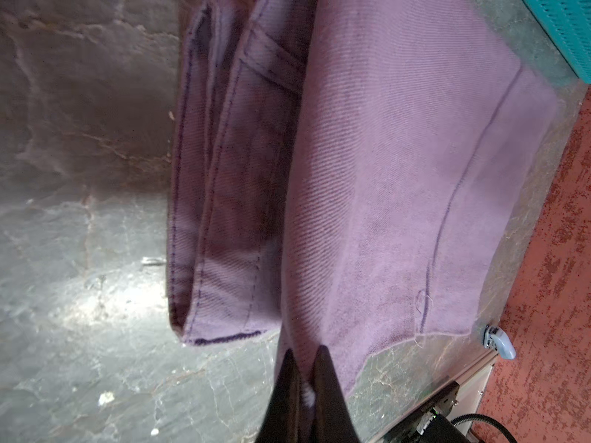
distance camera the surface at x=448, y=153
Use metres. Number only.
0.200
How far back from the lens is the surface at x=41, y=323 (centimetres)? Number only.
11.8
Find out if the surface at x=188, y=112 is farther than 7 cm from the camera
Yep
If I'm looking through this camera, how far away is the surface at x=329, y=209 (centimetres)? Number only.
9.7
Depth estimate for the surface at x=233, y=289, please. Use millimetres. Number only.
149
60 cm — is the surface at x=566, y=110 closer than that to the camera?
Yep
